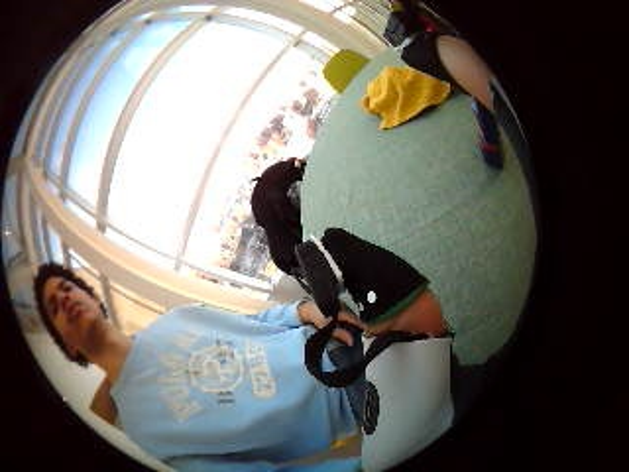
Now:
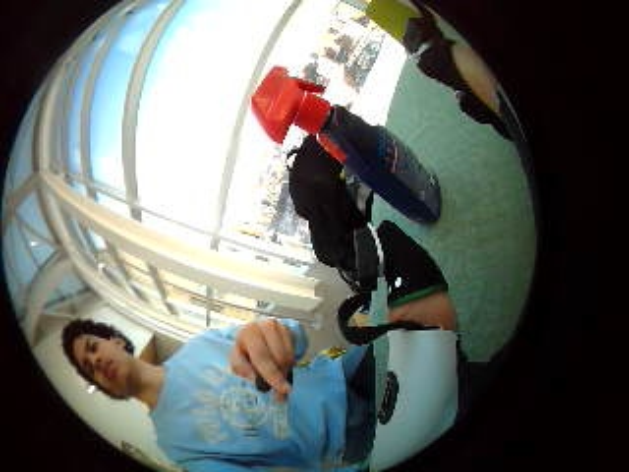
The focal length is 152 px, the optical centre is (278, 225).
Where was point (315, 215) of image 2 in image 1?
[270, 223]
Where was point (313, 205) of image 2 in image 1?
[269, 216]
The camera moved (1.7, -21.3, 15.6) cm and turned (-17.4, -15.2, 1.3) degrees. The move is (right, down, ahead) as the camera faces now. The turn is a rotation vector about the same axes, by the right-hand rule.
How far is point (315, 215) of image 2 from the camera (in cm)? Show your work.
In image 1: (270, 223)
Lens distortion: small
With the camera's turn undone = (270, 223) rotated by (17.4, 15.2, -1.3) degrees = (311, 174)
Disparity in y = 174 − 215 = -41 px
Pixels from centre = 174 − 225 = -51 px
Depth = (focal length × move down − pixels from centre × move ahead) ÷ disparity = (152 × (-21.3) − (-51) × 15.6) ÷ (-41) = (-3237.6 − (-795.6)) ÷ (-41) = -2442 ÷ (-41) = 59.6 cm
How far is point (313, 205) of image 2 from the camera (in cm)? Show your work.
In image 1: (269, 216)
Lens distortion: small
With the camera's turn undone = (269, 216) rotated by (17.4, 15.2, -1.3) degrees = (310, 166)
Disparity in y = 166 − 205 = -39 px
Pixels from centre = 166 − 225 = -59 px
Depth = (focal length × move down − pixels from centre × move ahead) ÷ disparity = (152 × (-21.3) − (-59) × 15.6) ÷ (-39) = (-3237.6 − (-920.4)) ÷ (-39) = -2317.2 ÷ (-39) = 59.4 cm
